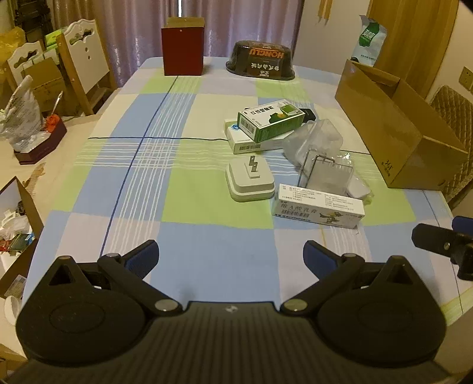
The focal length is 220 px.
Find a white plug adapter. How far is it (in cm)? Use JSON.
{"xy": [250, 179], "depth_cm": 29.3}
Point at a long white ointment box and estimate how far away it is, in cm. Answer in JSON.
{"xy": [319, 210], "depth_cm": 26.4}
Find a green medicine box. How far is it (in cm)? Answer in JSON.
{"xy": [270, 120], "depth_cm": 34.4}
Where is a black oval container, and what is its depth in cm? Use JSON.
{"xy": [260, 60], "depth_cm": 53.6}
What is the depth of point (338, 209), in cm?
25.8
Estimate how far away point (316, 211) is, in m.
0.268
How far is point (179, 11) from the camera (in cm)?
108.8
